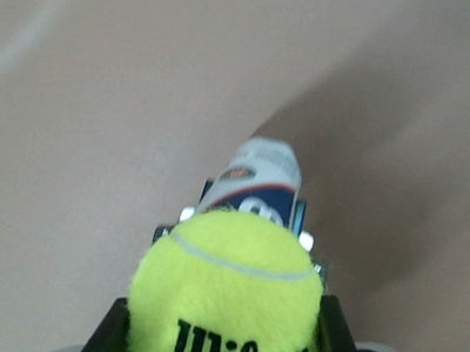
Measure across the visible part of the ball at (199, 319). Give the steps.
Physical size ≈ 5.7 cm
Opposite edges: (129, 319), (317, 319)
Size in pixels = 317 - 129 = 188 px
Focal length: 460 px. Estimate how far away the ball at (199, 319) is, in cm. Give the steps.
Distance from the camera = focal length × physical size / size in pixels = 460 × 5.7 / 188 = 13.9 cm
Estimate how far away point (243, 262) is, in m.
0.133
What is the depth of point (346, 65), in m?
0.421
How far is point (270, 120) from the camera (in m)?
0.448
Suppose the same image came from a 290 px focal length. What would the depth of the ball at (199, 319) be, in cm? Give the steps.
Distance from the camera = focal length × physical size / size in pixels = 290 × 5.7 / 188 = 8.8 cm
